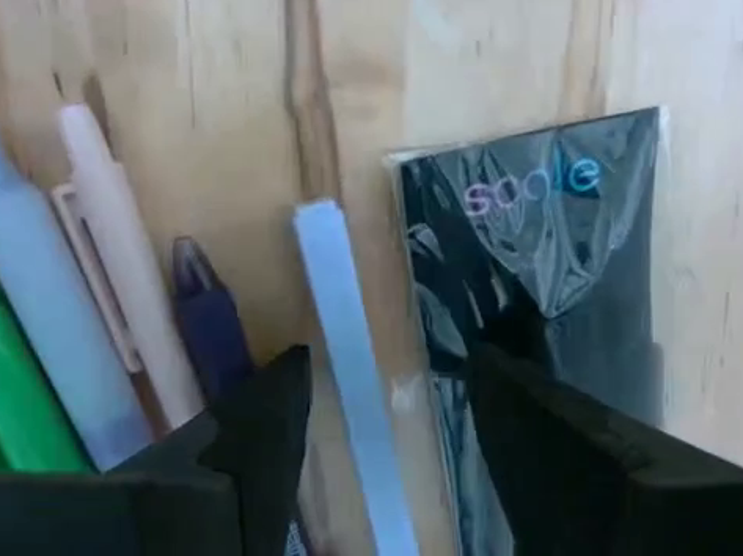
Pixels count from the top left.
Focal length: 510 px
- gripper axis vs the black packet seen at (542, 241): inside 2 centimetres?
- No
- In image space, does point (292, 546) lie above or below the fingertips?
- Below
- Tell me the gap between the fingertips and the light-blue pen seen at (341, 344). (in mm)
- 12 millimetres
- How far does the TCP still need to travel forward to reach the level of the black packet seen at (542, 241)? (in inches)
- 0.3 inches
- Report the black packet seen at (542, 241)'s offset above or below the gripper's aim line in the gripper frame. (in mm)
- Up 24 millimetres
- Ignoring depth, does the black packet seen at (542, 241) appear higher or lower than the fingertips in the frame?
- Higher
